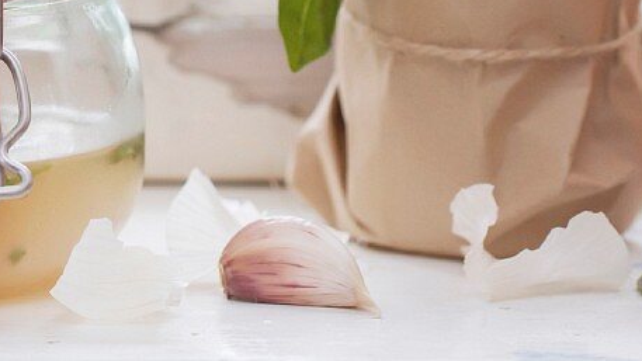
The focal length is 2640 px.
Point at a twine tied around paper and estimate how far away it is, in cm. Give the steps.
Position in the image: (490, 51)
Opposite edges: (342, 13), (635, 38)
Size in the image = √((635 - 342)² + (38 - 13)²) = 294 px
Physical size ≈ 7.2 cm
Distance = focal length · physical size / size in the image = 2640 · 7.2 / 294 = 64.7 cm
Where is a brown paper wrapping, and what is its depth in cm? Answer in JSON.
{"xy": [483, 35], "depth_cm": 64.7}
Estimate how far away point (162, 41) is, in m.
0.74
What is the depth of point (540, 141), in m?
0.65
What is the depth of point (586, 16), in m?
0.65
